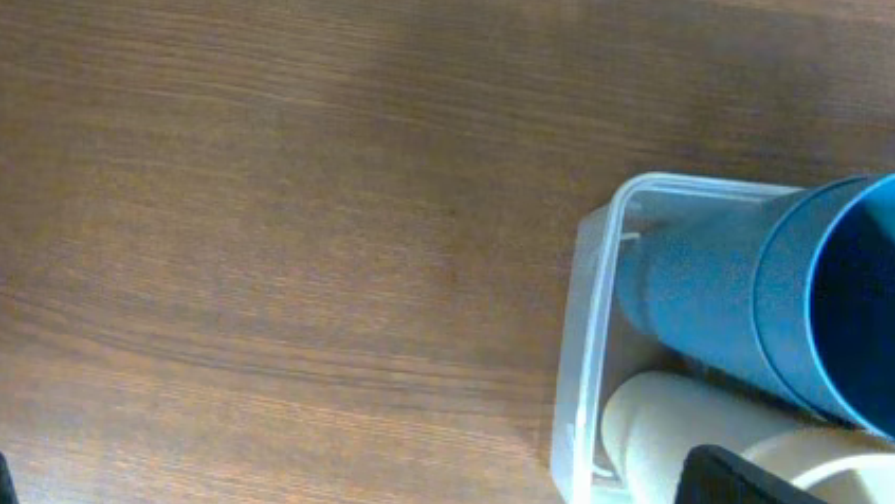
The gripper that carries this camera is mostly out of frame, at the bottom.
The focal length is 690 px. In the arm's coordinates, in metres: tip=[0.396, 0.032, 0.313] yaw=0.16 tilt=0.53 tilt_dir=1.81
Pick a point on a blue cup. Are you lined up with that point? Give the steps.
Blue cup: at (845, 291)
Spot straight below the gripper: (376, 339)
Gap right in the picture: about 0.205 m
Gap up in the picture: about 0.031 m
Picture right, in the arm's axes = (cos(yaw), sin(yaw)) = (cos(0.16), sin(0.16)) = (0.987, 0.159)
Picture up, in the arm's axes = (-sin(yaw), cos(yaw)) = (-0.159, 0.987)
Move = gap right * picture right + gap up * picture up = 0.205 * (0.987, 0.159) + 0.031 * (-0.159, 0.987) = (0.197, 0.063) m
Goal = tip + move = (0.396, 0.032) + (0.197, 0.063) = (0.593, 0.095) m
Length of the move = sqrt(0.197^2 + 0.063^2) = 0.207 m
Lined up (within 0.02 m)? 0.207 >= 0.02, so no
